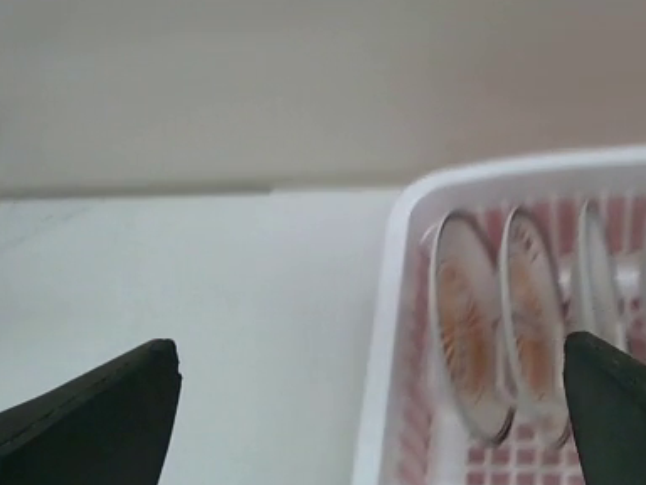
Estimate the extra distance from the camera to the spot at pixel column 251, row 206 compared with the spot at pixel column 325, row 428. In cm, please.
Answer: 19.3cm.
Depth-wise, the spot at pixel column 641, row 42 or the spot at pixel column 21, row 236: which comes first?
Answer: The spot at pixel column 641, row 42.
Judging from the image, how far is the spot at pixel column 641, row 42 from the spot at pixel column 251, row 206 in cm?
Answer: 45.3cm.
